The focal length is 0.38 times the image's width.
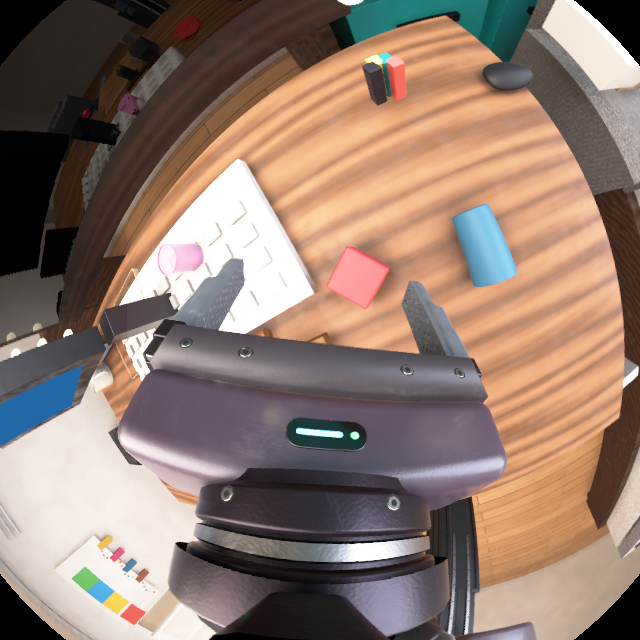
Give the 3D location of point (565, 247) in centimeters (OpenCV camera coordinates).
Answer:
(36.7, -10.8, 22.5)

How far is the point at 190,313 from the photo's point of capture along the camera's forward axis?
101 mm

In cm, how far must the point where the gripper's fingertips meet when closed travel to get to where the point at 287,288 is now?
20.3

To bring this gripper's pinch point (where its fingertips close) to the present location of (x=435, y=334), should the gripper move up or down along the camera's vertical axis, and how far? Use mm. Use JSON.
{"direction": "down", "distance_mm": 33}

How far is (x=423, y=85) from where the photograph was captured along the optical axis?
22.8 centimetres

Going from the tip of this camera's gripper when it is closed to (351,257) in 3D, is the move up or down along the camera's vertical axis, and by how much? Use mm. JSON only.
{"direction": "up", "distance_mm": 50}

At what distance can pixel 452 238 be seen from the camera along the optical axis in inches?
11.32

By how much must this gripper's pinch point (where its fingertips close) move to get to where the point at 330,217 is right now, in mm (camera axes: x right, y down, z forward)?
(11, -121, 171)

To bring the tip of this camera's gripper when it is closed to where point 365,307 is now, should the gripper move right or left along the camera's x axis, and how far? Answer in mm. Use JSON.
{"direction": "right", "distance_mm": 52}

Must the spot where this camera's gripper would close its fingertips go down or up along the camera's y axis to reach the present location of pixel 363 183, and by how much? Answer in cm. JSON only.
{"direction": "up", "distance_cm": 16.5}

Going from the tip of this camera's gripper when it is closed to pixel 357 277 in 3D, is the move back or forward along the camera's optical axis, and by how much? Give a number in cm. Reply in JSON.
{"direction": "forward", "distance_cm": 13.2}

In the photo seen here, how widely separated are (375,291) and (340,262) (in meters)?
0.056

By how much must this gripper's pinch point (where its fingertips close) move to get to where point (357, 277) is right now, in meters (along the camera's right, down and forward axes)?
(0.042, -0.026, 0.132)

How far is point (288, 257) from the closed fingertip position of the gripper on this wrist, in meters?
0.200

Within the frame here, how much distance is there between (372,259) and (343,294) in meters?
0.057

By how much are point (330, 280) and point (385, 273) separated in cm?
6.9

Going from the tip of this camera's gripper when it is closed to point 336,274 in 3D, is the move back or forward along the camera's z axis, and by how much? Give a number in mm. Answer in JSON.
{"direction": "forward", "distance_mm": 139}

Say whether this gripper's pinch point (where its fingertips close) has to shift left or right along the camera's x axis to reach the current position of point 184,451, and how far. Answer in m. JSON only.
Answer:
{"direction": "left", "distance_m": 0.034}

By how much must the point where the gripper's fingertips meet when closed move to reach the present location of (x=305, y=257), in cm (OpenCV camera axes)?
(-2.6, -6.7, 19.8)

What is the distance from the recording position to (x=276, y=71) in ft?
2.999
